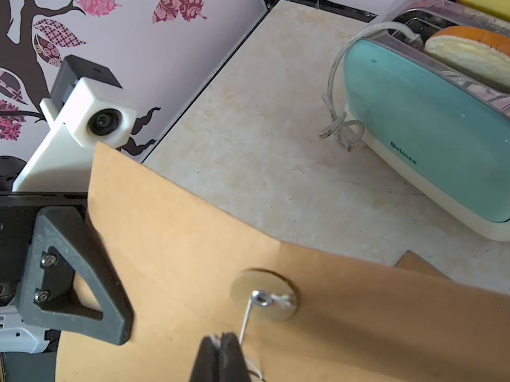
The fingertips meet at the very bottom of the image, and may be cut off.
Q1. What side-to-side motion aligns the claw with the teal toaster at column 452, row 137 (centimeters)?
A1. 24.6 to the right

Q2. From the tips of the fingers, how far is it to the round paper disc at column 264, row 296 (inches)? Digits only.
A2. 0.9

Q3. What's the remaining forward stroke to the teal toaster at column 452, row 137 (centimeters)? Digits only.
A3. 24.6

